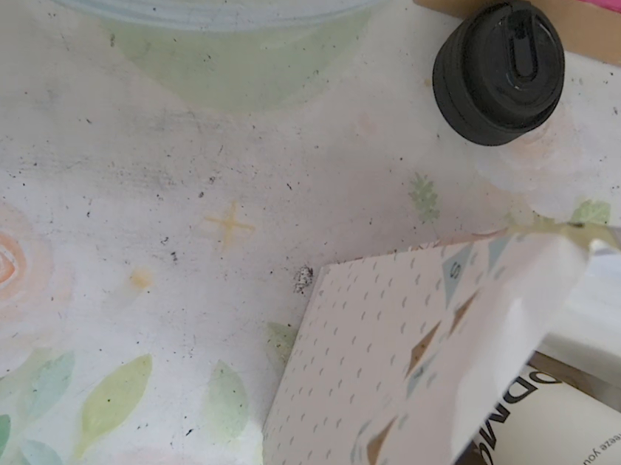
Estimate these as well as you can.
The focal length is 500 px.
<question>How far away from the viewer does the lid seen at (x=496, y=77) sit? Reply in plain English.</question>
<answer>The lid seen at (x=496, y=77) lies at roughly 33.8 centimeters from the camera.</answer>
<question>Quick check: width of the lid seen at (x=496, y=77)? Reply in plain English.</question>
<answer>A gripper closing on the lid seen at (x=496, y=77) needs an opening of about 9.4 centimeters.</answer>
